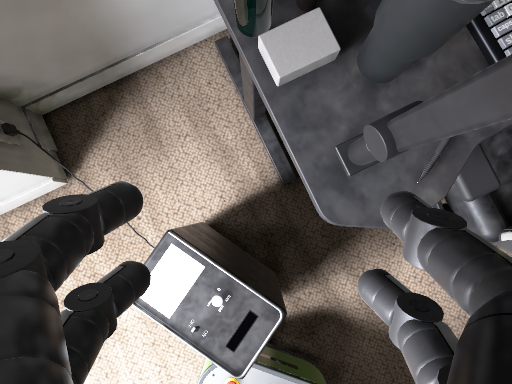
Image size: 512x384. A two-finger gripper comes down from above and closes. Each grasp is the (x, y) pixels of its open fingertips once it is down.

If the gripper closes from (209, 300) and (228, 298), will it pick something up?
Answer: Yes

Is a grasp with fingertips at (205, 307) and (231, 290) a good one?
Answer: Yes

